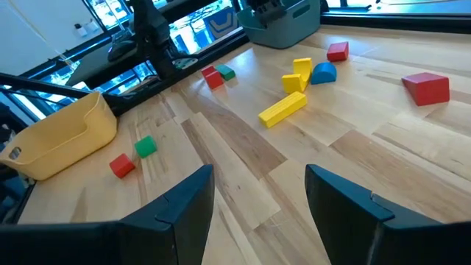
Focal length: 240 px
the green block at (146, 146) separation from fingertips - 34.1 centimeters
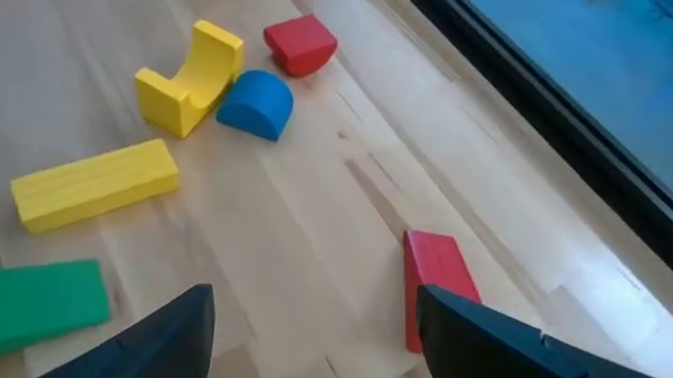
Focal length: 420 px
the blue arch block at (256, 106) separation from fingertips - 14.5 centimeters
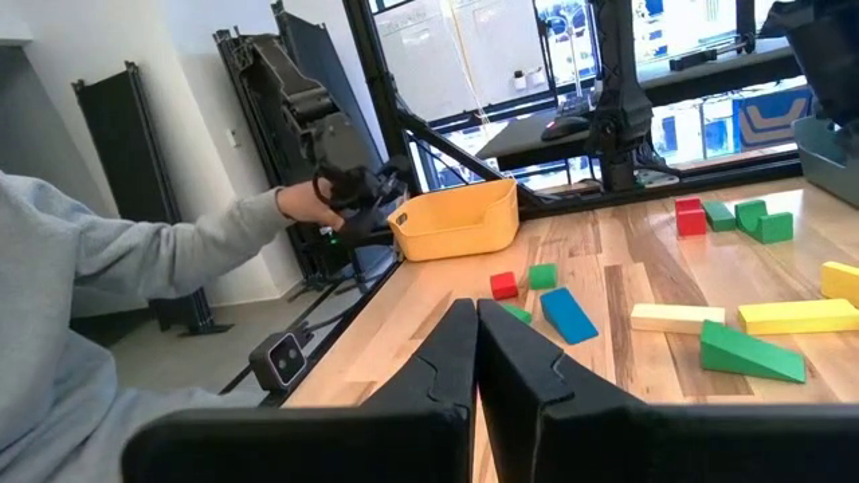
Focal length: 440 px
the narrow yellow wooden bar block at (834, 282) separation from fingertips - 40.4 centimeters
